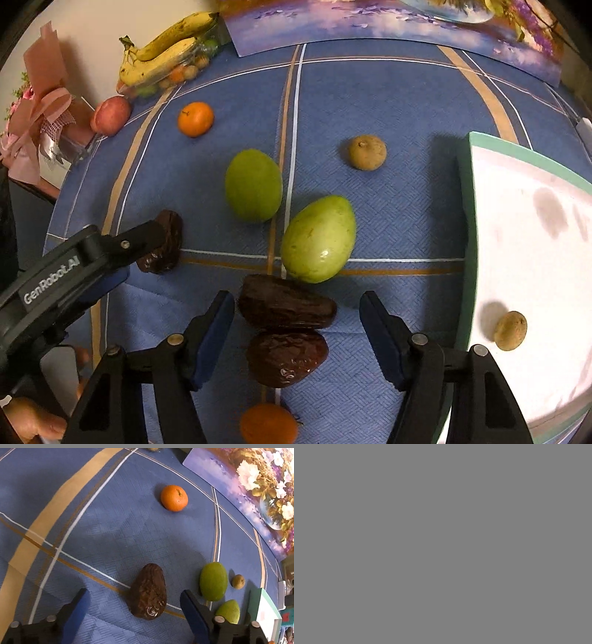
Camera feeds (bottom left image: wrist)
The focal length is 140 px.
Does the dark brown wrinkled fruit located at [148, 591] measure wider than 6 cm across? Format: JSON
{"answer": false}

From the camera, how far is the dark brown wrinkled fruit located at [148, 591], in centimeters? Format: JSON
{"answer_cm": 11}

